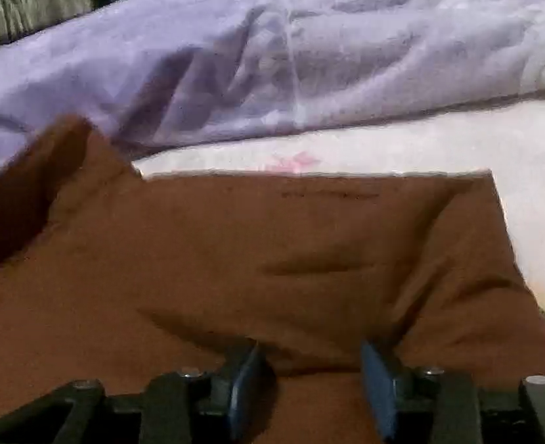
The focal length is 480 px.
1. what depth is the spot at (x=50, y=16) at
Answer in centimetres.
192.1 cm
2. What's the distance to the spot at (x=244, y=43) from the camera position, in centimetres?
32.6 cm
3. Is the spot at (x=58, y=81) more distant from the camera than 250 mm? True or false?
True
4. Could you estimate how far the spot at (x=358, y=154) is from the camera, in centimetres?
27.5 cm
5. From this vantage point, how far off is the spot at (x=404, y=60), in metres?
0.307 m
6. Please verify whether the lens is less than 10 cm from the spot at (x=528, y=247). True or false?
False
